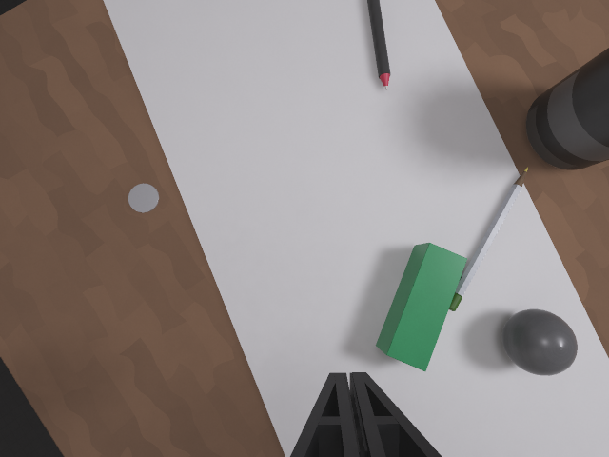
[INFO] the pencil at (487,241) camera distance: 26.8 cm
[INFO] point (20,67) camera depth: 27.7 cm
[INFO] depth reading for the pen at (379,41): 27.9 cm
